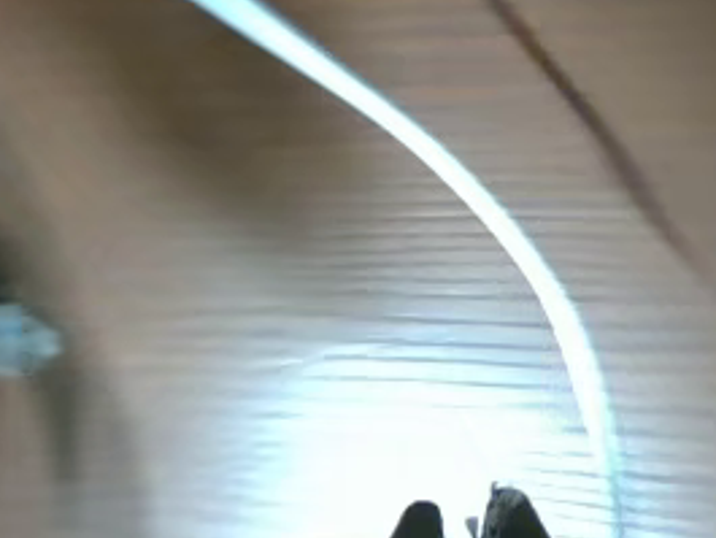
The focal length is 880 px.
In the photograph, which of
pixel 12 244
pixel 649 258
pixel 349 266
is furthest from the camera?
pixel 12 244

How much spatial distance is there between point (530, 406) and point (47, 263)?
0.432 ft

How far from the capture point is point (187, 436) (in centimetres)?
23.8

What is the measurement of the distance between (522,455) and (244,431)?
7.3 centimetres

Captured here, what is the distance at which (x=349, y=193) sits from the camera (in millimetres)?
214

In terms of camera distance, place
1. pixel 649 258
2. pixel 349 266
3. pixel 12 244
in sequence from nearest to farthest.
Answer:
1. pixel 649 258
2. pixel 349 266
3. pixel 12 244

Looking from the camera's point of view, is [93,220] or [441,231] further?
[93,220]

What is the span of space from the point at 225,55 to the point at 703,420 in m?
0.144

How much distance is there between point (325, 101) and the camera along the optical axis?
0.694 ft

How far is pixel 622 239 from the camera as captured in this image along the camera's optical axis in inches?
7.79

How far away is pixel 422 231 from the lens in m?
0.211

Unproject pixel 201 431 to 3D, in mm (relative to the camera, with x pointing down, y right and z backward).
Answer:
(43, -41, -237)

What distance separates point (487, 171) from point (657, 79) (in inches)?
1.71

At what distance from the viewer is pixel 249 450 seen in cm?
23.4

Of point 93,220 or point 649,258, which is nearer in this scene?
point 649,258

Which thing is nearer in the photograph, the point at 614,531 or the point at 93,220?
the point at 614,531

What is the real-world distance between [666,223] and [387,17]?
0.080m

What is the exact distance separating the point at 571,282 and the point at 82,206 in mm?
126

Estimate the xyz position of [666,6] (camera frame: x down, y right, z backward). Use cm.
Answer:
(-5.8, 6.8, -18.6)

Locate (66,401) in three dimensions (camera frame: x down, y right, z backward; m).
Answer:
(0.036, -0.078, -0.247)

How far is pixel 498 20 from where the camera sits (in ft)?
0.646

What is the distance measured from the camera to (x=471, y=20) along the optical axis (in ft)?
0.651

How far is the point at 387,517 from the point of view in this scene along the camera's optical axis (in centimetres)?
22.7
